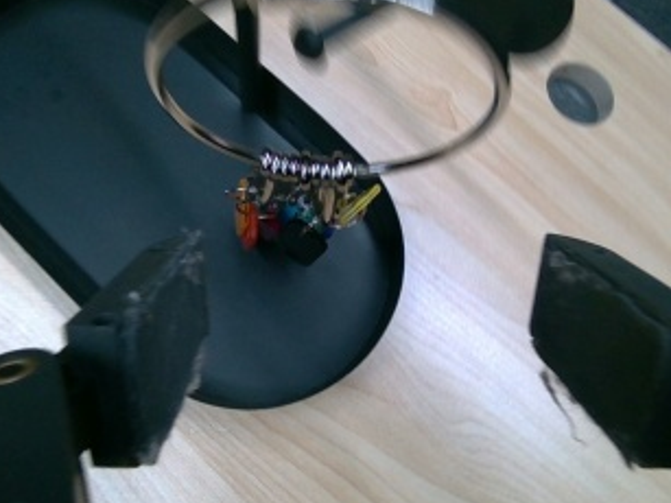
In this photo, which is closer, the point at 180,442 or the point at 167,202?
the point at 180,442

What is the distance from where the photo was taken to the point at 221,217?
271 millimetres

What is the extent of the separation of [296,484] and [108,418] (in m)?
0.198

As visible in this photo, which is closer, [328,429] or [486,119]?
[328,429]

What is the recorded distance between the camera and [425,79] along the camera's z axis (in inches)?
12.53

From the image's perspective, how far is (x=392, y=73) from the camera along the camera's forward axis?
0.316 m

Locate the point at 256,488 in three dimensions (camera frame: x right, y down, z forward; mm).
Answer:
(-40, 119, 238)

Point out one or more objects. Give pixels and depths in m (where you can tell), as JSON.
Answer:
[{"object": "thin metal hoop", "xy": [328, 84]}, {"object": "ring", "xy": [328, 167]}, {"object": "tray", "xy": [33, 138], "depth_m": 0.266}]

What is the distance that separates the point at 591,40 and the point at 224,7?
0.266 m

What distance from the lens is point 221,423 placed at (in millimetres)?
244

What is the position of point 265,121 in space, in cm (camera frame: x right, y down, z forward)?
(-4.3, -8.0, 29.1)

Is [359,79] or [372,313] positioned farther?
[359,79]

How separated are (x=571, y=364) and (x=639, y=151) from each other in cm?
31.0

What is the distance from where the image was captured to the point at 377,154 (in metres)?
0.298

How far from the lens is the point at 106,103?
27.8cm

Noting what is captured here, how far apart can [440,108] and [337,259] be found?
0.127 meters

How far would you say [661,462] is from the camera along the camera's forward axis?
2.82 inches

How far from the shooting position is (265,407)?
245 mm
